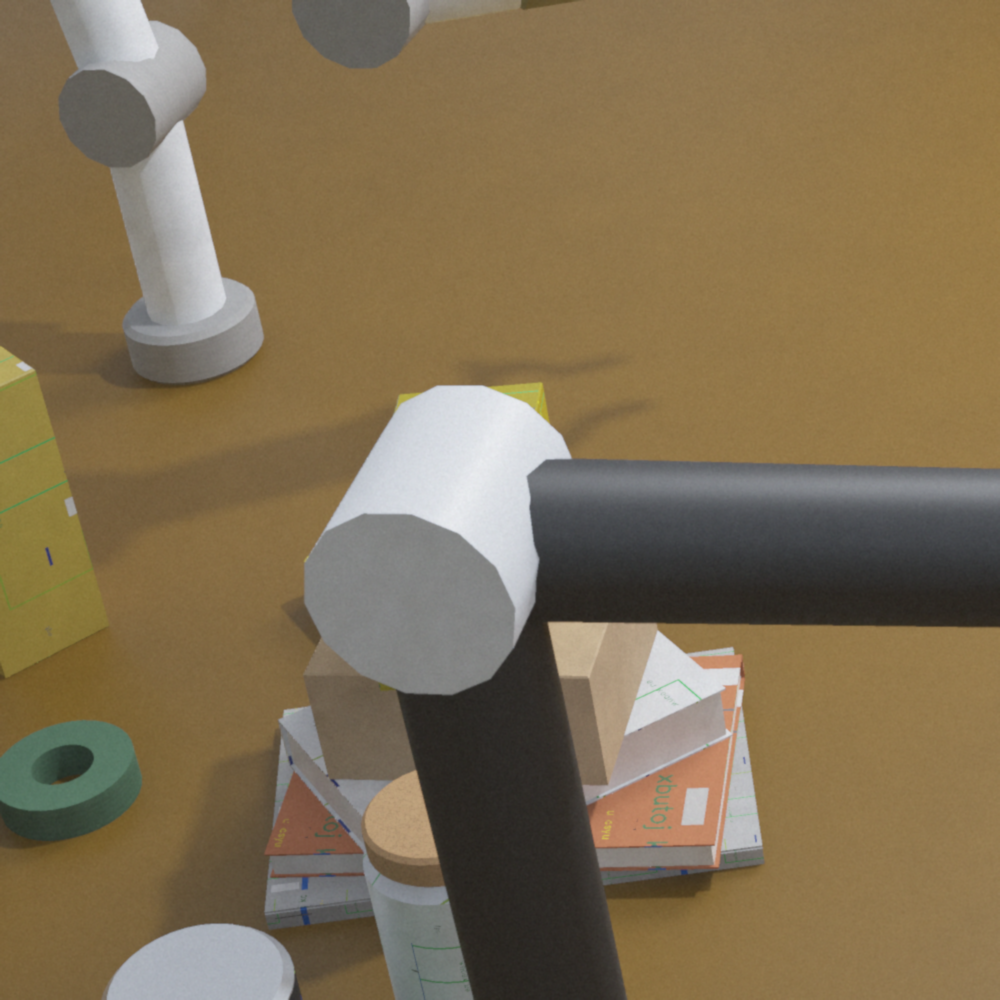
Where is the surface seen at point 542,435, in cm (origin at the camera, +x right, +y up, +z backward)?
(1.1, 1.7, -71.1)

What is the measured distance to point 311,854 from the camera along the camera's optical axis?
1235 millimetres

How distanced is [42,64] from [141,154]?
63.2 centimetres

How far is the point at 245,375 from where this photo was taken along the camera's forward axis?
5.541ft

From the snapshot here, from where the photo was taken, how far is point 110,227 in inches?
75.18

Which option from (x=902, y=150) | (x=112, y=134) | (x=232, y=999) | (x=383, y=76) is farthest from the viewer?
(x=383, y=76)

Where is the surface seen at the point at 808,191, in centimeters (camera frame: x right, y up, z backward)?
(20.3, 20.3, -177.8)

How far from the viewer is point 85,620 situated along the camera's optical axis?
1459mm

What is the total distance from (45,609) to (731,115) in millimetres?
694

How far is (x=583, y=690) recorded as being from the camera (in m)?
1.169

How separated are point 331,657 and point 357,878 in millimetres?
107

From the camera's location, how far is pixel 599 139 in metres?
1.901

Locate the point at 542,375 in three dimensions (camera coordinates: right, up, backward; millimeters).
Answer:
(26, 75, -1627)

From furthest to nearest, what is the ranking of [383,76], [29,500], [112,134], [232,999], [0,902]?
[383,76] → [112,134] → [29,500] → [0,902] → [232,999]

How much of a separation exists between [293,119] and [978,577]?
1370mm

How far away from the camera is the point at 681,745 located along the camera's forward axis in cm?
124.7

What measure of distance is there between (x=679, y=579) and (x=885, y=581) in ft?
0.184

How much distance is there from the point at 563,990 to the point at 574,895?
0.031 meters

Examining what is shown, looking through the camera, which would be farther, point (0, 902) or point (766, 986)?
point (0, 902)

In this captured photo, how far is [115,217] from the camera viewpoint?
1.923 metres

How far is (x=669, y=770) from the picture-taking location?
4.080ft

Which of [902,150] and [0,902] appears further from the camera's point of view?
[902,150]
